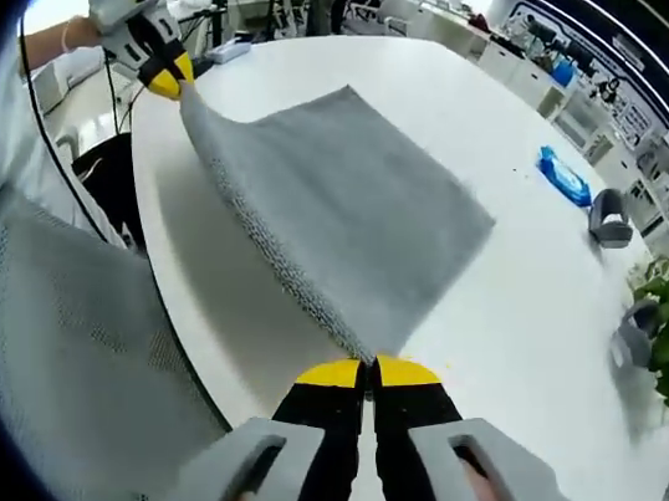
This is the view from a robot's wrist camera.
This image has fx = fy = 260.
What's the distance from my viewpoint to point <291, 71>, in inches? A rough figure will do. ~18 in
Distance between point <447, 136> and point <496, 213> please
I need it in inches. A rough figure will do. ~7 in
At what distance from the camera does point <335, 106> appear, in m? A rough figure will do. ~0.40 m
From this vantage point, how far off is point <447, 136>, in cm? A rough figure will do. ~42 cm
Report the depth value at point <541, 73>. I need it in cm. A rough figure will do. ~154 cm
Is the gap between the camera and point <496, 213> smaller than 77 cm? yep
